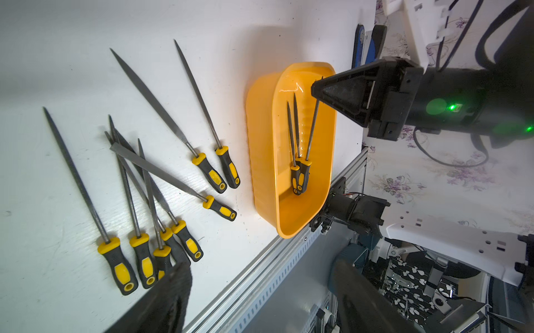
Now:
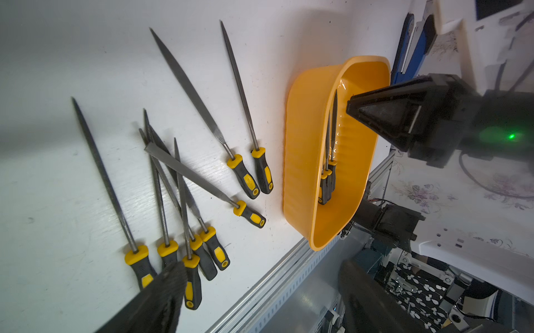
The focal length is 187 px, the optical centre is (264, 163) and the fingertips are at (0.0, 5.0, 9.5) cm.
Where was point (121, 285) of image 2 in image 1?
[96, 275]
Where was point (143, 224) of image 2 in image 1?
[114, 218]
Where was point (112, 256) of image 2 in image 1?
[85, 247]
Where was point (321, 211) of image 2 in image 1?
[292, 203]
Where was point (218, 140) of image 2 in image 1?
[181, 140]
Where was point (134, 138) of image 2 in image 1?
[101, 140]
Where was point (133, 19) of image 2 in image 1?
[95, 42]
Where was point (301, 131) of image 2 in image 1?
[258, 129]
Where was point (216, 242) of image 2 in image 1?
[188, 234]
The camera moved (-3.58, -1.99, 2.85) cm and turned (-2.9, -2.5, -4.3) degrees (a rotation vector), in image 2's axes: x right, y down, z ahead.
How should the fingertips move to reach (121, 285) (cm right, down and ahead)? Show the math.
Match in image 1: (96, 275)
Lens distortion: small
With the camera's turn undone = (96, 275) rotated by (2.9, 2.5, 4.3) degrees = (107, 247)
Parallax in y = 247 − 285 = -38 px
Pixels from centre = 247 − 163 = 84 px
Depth = (focal length × move down − pixels from centre × move ahead) ÷ parallax = (187 × (-1.99) − 84 × 2.85) ÷ (-38) = (-372.13 − 239.4) ÷ (-38) = -611.53 ÷ (-38) = 16.1 cm
Right of the camera ≈ -12.3 cm
Down from the camera ≈ 9.9 cm
From the fingertips = (right, down, depth) − fingertips = (-12.3, 9.9, 16.1) − (0.0, 5.0, 9.5) = (-12.3, 4.9, 6.6) cm
Is that point where the fingertips would close? no
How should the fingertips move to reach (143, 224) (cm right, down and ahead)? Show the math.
Match in image 1: (114, 218)
Lens distortion: small
With the camera's turn undone = (114, 218) rotated by (2.9, 2.5, 4.3) degrees = (125, 196)
Parallax in y = 196 − 224 = -28 px
Pixels from centre = 196 − 163 = 33 px
Depth = (focal length × move down − pixels from centre × move ahead) ÷ parallax = (187 × (-1.99) − 33 × 2.85) ÷ (-28) = (-372.13 − 94.05) ÷ (-28) = -466.18 ÷ (-28) = 16.6 cm
Right of the camera ≈ -10.7 cm
Down from the camera ≈ 5.1 cm
From the fingertips = (right, down, depth) − fingertips = (-10.7, 5.1, 16.6) − (0.0, 5.0, 9.5) = (-10.7, 0.1, 7.1) cm
Is that point where the fingertips would close? no
